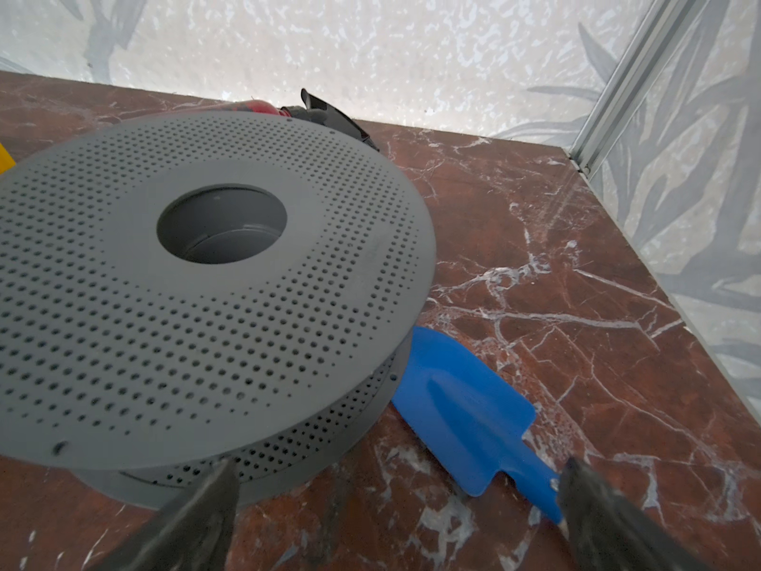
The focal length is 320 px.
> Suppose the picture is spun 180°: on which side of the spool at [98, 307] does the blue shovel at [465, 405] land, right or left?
left
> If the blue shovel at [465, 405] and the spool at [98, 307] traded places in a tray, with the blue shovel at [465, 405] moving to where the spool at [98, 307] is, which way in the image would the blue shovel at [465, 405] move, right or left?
left
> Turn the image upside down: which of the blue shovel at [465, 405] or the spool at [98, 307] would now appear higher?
the blue shovel
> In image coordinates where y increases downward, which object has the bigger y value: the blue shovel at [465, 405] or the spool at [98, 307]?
the blue shovel
